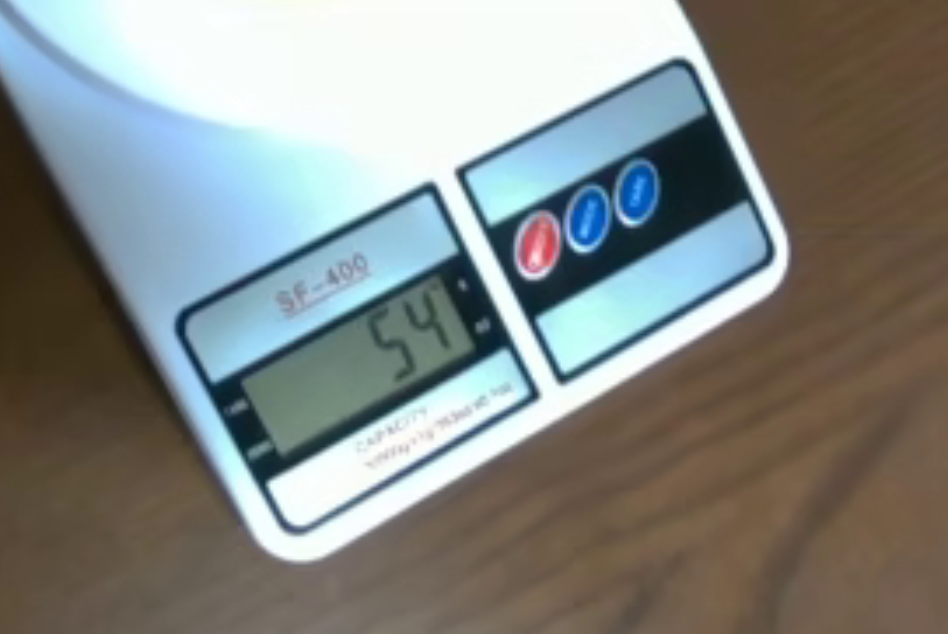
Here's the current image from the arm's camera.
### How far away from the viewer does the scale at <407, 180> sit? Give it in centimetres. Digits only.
25.4

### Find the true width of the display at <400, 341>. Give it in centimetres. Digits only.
1.9

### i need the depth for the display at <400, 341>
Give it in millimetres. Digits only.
255

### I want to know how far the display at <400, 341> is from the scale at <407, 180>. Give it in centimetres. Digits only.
3.6

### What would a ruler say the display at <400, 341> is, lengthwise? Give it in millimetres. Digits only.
51

